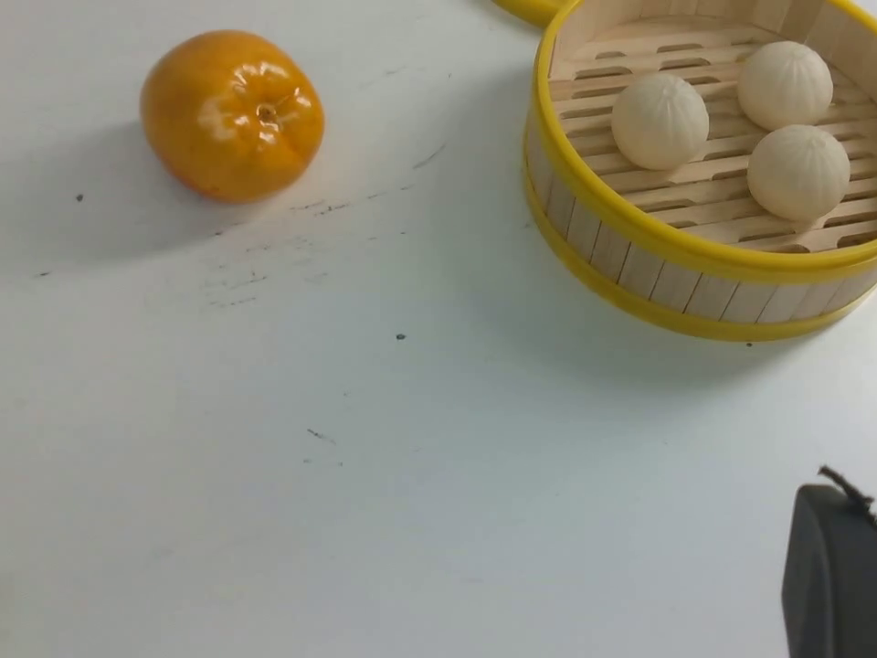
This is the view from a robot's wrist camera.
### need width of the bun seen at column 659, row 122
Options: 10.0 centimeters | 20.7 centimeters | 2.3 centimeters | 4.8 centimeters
4.8 centimeters

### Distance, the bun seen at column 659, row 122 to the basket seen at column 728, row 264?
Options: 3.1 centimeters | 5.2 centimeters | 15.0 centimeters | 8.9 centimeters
8.9 centimeters

